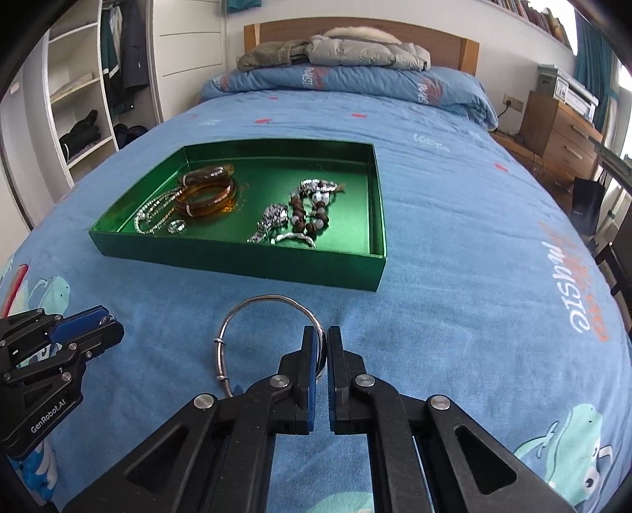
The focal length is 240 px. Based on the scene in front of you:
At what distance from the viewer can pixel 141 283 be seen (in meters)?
0.171

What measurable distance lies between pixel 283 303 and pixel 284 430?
10.4 cm

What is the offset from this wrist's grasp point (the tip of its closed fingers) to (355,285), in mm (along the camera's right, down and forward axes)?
(23, -25, 41)

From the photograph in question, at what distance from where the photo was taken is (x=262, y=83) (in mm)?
949

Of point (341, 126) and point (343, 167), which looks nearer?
point (343, 167)

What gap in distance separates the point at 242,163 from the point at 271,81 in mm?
1017

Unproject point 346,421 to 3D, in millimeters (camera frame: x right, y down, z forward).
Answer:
(8, 47, 64)

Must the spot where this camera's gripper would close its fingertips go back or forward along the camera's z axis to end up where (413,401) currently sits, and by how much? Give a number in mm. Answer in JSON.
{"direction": "back", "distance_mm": 59}

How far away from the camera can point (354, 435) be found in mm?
109

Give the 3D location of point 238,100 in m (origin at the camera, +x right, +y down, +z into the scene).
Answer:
(-0.352, -0.718, 0.805)

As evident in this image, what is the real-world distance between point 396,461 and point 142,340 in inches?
6.99

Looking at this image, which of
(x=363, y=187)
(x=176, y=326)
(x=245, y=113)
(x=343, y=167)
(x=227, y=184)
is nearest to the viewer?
(x=176, y=326)

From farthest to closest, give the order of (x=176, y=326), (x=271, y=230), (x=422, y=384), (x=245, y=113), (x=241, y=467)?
(x=245, y=113), (x=271, y=230), (x=176, y=326), (x=422, y=384), (x=241, y=467)

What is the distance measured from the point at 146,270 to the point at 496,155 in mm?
784

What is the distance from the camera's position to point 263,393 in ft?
0.230

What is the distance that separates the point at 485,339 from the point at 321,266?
0.436 ft

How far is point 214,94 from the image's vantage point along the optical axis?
976 millimetres

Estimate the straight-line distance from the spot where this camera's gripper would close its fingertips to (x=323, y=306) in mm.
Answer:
36

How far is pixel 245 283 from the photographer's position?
0.174 metres

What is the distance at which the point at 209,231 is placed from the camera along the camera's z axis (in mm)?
214

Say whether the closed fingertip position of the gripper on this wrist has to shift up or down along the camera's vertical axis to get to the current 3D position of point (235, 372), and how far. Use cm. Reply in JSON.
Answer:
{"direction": "down", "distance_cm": 2.5}

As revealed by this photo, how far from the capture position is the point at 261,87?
3.160 ft

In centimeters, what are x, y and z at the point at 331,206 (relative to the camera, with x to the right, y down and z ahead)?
(1.0, -6.3, 24.1)

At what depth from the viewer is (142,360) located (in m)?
0.128

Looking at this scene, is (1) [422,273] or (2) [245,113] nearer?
(1) [422,273]

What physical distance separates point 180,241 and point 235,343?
3.44 inches
